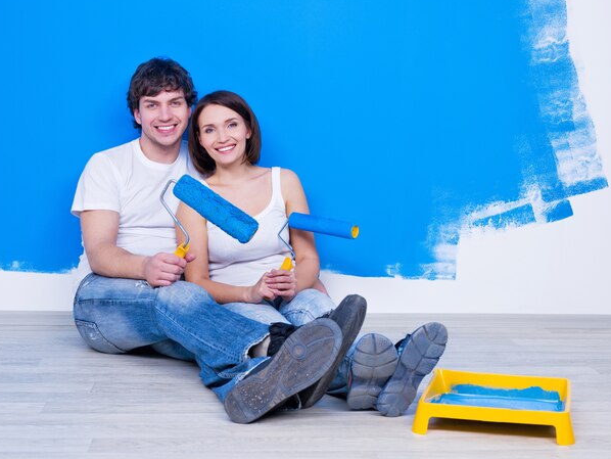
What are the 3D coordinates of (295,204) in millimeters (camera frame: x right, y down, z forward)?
(-27, -68, 2383)

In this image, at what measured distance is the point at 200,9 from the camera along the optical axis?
9.14 feet

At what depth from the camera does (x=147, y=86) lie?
2407mm

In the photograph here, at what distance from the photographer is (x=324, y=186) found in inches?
113

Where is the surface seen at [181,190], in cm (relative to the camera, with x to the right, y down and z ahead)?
(-29, -9, 203)

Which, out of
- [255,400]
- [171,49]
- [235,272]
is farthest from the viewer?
[171,49]

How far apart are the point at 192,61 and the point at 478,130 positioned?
3.21 ft

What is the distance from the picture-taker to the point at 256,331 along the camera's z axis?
1.84 meters

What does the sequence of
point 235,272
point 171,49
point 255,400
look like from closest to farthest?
point 255,400, point 235,272, point 171,49

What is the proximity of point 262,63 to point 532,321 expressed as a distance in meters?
1.23

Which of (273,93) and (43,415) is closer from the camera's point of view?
(43,415)

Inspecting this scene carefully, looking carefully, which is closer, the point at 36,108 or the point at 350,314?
the point at 350,314

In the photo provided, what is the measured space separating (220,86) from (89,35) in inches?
17.7

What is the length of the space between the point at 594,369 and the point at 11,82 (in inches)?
77.9

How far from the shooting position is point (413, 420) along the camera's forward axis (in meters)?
1.74

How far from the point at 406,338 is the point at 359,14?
1.35 metres

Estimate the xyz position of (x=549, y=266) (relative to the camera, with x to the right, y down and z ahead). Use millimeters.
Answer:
(834, 126, 2937)

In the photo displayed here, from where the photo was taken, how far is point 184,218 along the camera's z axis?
2.29m

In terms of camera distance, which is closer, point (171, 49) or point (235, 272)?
point (235, 272)

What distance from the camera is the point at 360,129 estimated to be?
286 centimetres

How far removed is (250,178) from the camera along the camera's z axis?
241 centimetres

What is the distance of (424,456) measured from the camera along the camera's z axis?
1525 mm

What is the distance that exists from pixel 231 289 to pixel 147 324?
228 mm
